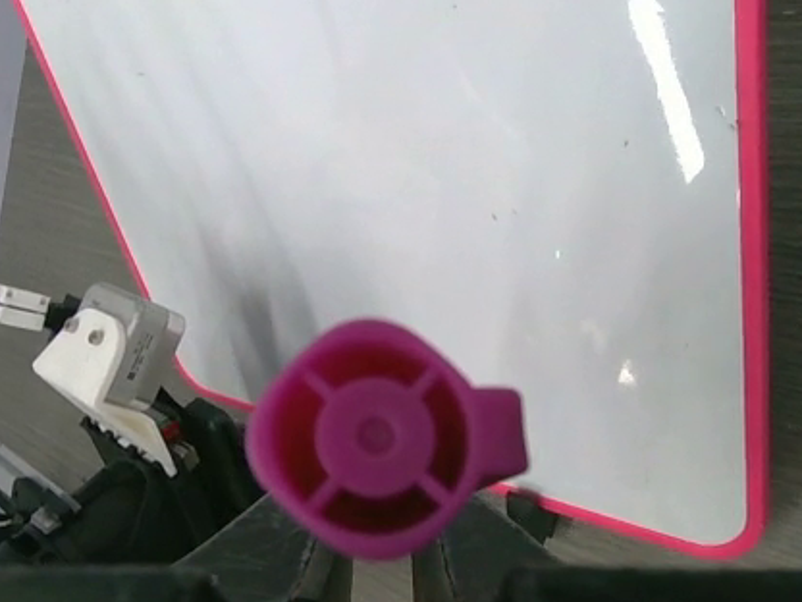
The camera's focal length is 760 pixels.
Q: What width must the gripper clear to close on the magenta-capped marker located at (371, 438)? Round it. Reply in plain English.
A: A grasp on the magenta-capped marker located at (371, 438) requires a jaw opening of about 2 centimeters.
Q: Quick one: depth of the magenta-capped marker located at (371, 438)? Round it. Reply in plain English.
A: The magenta-capped marker located at (371, 438) appears at a camera distance of 6 centimeters.
